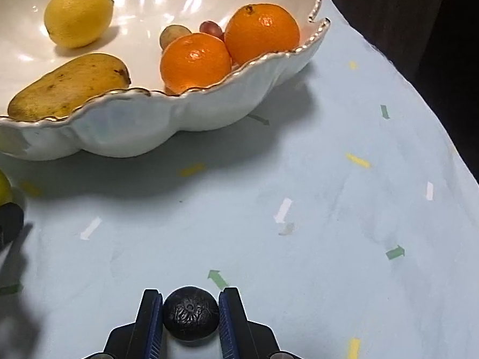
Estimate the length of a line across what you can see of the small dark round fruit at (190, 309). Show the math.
Real size: about 2.0 cm
Edges: (190, 286), (190, 341)
Apparent size = 341 - 286 = 55 px
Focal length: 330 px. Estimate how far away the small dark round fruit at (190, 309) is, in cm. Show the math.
Distance = focal length * real size / apparent size = 330 * 2.0 / 55 = 12.0 cm
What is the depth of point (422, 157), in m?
0.173
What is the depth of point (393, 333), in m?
0.121
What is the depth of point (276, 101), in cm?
21.0
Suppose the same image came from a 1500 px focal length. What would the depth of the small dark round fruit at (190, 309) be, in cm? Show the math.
Distance = focal length * real size / apparent size = 1500 * 2.0 / 55 = 54.5 cm
